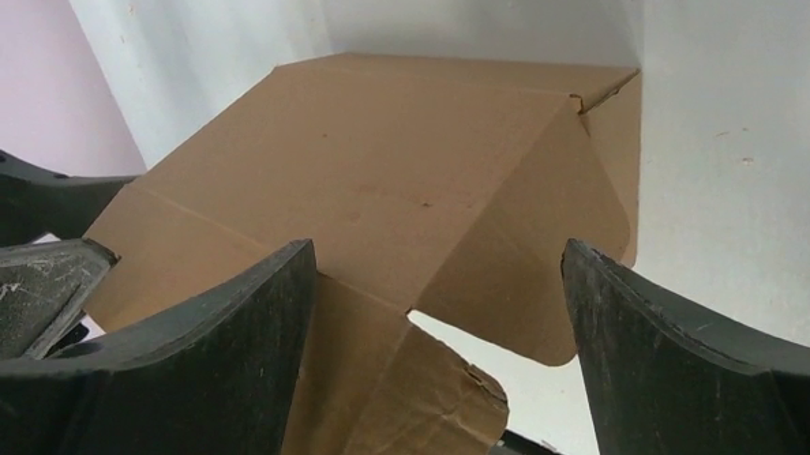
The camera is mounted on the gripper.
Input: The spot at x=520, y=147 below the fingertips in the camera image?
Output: no
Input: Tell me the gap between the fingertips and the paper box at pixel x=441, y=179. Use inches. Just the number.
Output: 1.0
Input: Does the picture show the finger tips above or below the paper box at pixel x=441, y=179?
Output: below
